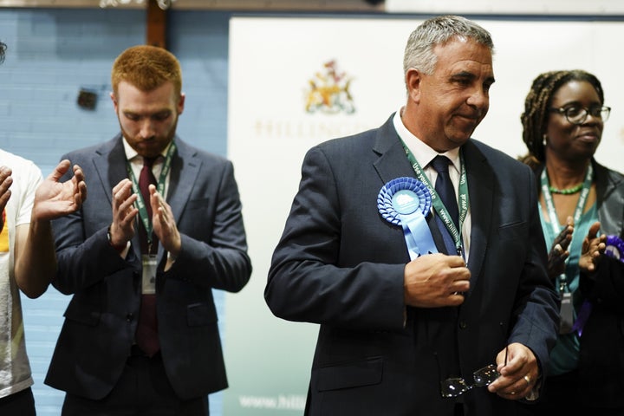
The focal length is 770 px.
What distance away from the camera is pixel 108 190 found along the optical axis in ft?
9.27

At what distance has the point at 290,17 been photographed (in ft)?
14.1

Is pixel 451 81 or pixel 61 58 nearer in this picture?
pixel 451 81

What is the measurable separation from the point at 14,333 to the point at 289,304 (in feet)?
3.05

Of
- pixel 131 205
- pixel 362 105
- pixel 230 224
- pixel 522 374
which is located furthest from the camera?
pixel 362 105

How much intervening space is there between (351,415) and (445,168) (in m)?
0.76

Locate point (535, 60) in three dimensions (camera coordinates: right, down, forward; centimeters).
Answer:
(122, -81, 420)

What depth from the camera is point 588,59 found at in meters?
4.18

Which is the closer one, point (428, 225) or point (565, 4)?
point (428, 225)

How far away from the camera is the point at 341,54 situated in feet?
14.1

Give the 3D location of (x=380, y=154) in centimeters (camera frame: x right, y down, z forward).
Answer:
(20, -15, 222)

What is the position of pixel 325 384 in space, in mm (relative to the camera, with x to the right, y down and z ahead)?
(37, 485, 2107)

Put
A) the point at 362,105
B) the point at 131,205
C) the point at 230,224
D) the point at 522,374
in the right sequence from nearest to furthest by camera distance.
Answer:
the point at 522,374, the point at 131,205, the point at 230,224, the point at 362,105

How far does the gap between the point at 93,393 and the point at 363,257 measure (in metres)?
1.19

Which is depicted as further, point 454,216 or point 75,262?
point 75,262

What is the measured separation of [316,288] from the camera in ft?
6.71

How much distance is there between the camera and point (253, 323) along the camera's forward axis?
425cm

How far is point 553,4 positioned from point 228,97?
2.03m

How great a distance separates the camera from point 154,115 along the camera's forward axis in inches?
112

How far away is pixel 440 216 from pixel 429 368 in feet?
1.37

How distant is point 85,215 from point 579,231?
1.89m

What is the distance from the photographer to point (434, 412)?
204 centimetres

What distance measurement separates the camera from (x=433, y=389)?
2.05m
